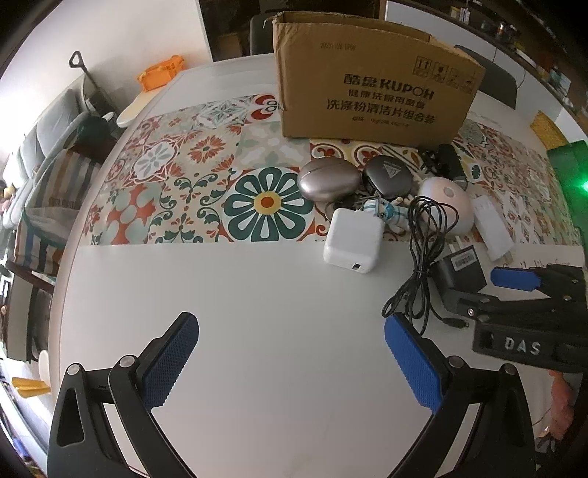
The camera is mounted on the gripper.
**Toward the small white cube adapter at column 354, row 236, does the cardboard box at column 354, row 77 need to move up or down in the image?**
down

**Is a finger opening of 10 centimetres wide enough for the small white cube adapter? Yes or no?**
yes

